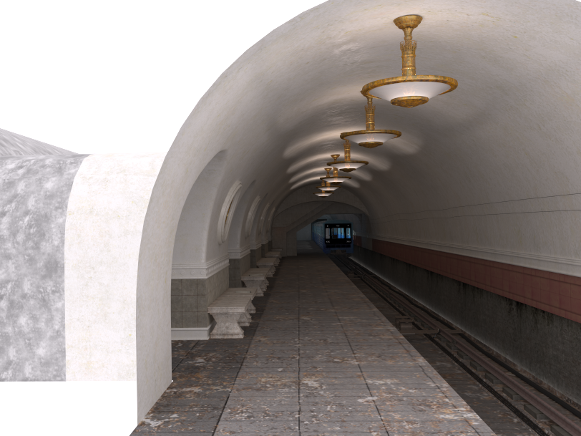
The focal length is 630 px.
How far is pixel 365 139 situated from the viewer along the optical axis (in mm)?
10336

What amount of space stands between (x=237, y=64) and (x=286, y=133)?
254 inches

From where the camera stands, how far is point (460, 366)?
13.1 metres

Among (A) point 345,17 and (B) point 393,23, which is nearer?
(A) point 345,17

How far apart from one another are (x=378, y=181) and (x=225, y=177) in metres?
14.8

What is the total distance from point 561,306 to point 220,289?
582 centimetres

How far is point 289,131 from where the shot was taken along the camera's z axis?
12.3 metres

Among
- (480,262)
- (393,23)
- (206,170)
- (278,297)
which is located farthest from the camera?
(278,297)

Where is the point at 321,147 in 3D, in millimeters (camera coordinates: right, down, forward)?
(868, -1964, 17840)

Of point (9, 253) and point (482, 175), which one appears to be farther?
point (482, 175)

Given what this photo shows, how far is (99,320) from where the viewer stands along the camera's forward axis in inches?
292

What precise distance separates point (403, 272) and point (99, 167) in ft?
63.4

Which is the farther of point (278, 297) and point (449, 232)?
point (449, 232)

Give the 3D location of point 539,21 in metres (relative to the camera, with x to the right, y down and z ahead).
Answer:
(2.45, -1.94, 6.40)

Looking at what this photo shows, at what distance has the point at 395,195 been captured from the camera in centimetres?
2352

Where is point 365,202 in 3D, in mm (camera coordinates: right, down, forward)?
(3873, -817, 33171)

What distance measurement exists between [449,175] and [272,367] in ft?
27.6

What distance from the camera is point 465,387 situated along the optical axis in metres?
11.4

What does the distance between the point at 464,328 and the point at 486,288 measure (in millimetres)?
2607

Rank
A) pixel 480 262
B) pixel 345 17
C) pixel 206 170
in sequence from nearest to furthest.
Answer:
pixel 345 17
pixel 206 170
pixel 480 262

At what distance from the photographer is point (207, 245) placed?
33.4 ft

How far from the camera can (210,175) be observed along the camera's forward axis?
9.55 m

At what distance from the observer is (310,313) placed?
1296cm
